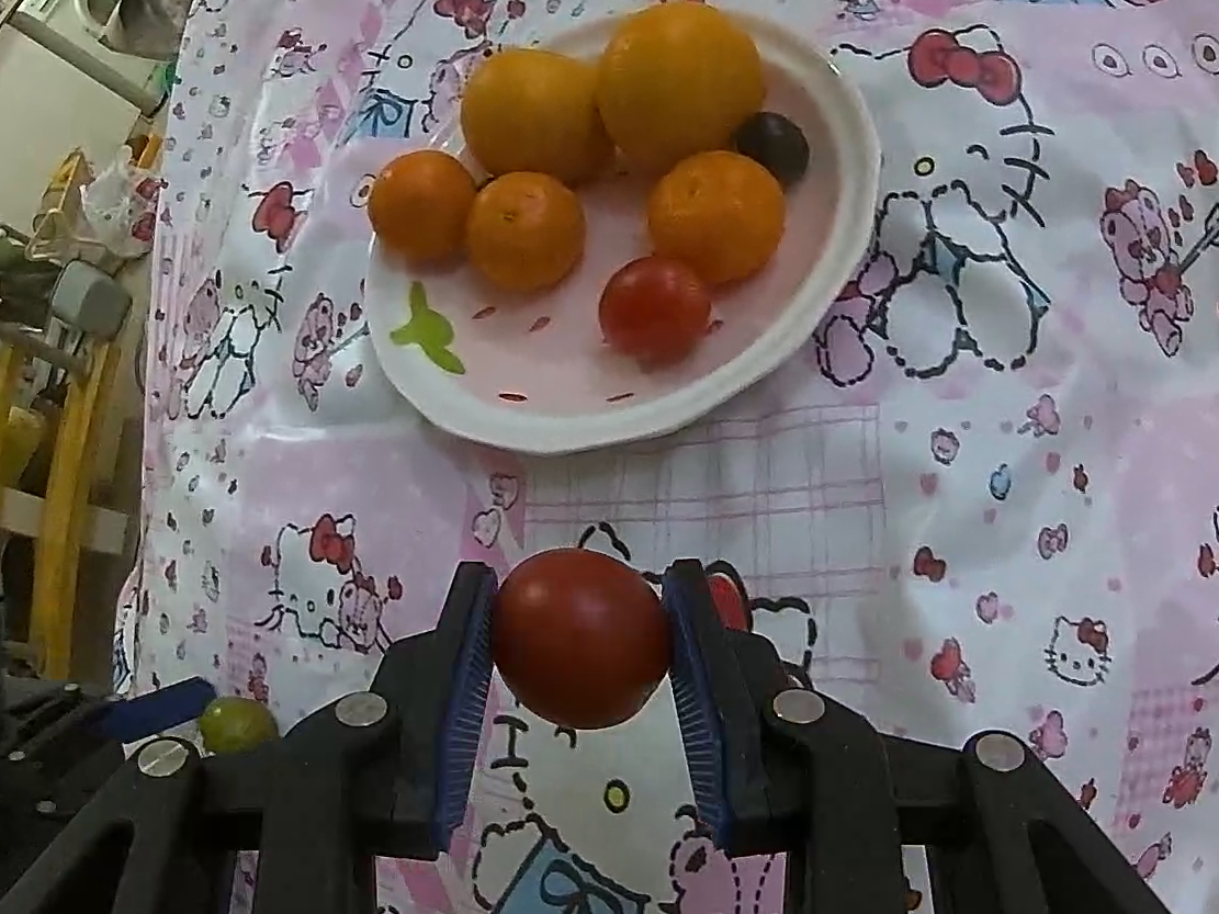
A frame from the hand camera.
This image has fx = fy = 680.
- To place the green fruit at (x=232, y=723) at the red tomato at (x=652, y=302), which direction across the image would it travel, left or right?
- Right
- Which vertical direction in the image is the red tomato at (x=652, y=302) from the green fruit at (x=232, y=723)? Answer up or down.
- Up
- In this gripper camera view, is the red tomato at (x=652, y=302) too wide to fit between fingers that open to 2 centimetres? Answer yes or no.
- Yes
